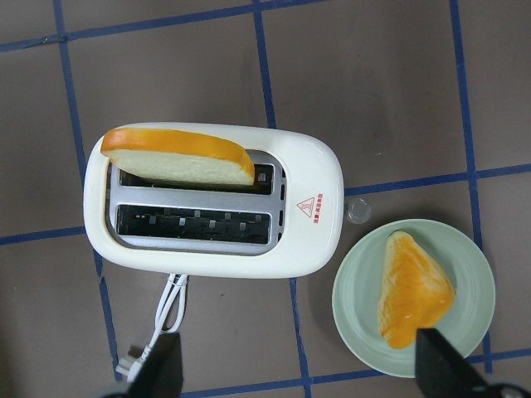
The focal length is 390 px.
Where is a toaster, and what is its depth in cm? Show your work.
Pixel: (274, 228)
Edges: (83, 192), (343, 208)
Apparent size = √((343 - 83)² + (208 - 192)²) = 260 px
Physical size ≈ 21.8 cm
Distance = focal length · physical size / apparent size = 390 · 21.8 / 260 = 32.7 cm
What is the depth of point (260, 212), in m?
0.326
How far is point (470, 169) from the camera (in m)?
0.480
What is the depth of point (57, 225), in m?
0.495
